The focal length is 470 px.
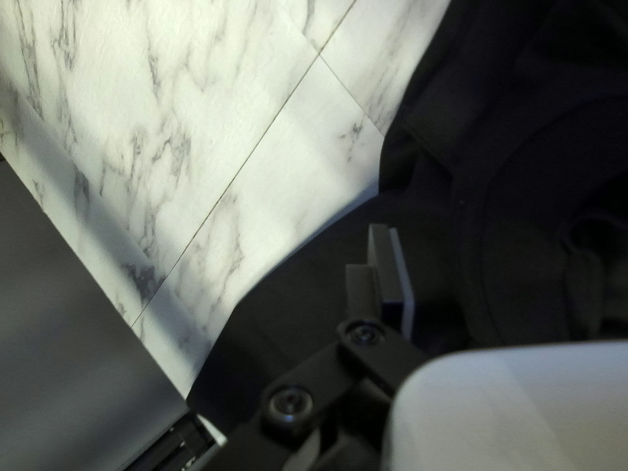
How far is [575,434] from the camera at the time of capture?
0.066 m

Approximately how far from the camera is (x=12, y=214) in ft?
2.055

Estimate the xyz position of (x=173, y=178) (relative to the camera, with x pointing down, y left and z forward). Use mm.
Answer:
(-45, 111, 386)

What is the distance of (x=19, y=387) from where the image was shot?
1.762 feet

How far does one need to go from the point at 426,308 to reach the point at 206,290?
23.4cm

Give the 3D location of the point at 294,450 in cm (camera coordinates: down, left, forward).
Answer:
(4.1, 0.4, 9.0)

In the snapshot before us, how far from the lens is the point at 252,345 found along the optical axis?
403 mm

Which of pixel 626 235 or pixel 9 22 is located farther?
pixel 9 22

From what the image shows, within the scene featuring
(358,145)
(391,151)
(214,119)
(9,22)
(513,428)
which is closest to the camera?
(513,428)

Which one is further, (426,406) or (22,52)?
(22,52)

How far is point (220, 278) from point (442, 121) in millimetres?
268

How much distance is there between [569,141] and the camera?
165mm

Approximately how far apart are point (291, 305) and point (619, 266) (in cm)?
21.6

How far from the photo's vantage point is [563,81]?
16.5cm

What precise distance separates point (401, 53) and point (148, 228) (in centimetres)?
31.0

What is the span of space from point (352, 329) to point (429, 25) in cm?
15.5

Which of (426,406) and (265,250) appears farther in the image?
(265,250)

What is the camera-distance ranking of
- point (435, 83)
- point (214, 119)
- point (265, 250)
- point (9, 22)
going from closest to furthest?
point (435, 83) < point (214, 119) < point (265, 250) < point (9, 22)

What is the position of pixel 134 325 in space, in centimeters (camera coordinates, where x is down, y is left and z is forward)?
(10.9, 21.6, 58.1)

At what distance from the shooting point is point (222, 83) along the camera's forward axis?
30.4 centimetres

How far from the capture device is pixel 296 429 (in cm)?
9.2

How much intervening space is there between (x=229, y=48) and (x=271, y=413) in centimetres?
24.6

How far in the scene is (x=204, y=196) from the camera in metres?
0.371
